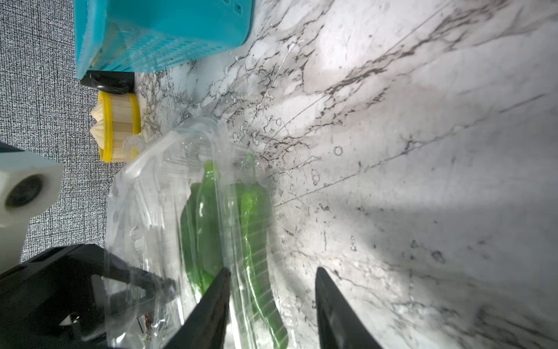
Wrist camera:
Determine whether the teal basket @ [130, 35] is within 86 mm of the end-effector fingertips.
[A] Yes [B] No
[B]
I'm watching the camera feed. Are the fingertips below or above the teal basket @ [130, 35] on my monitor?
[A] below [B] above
[A]
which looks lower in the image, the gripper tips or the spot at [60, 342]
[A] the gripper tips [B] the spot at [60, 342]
[B]
